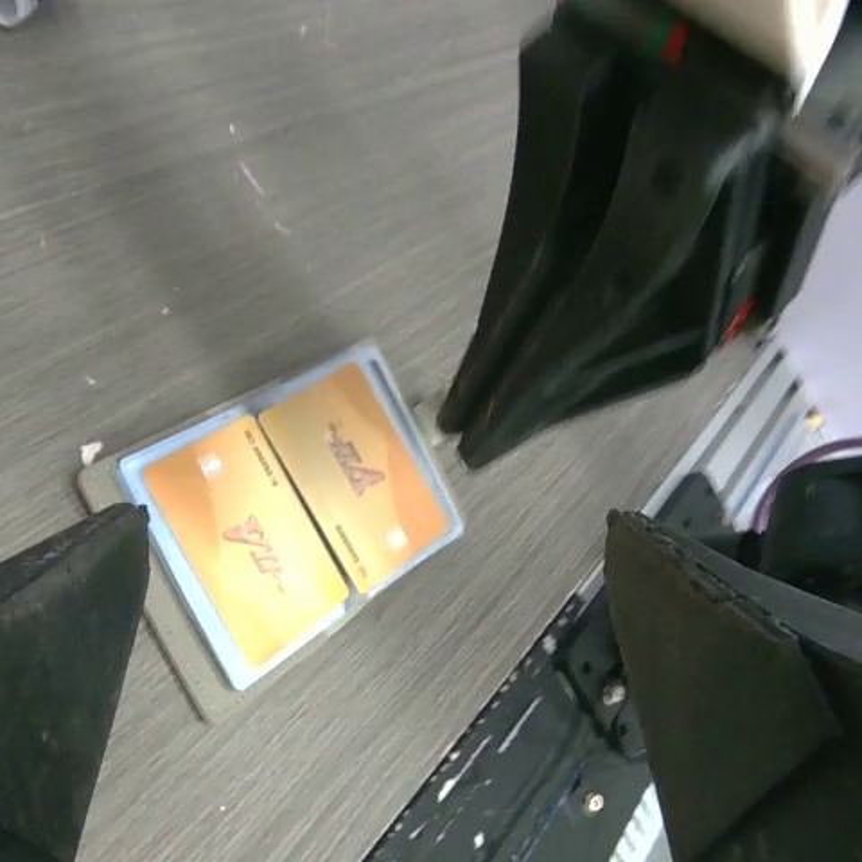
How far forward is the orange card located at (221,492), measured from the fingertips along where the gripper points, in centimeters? 9.1 centimeters.
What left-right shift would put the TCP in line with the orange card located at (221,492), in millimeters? Left by 61 millimeters.
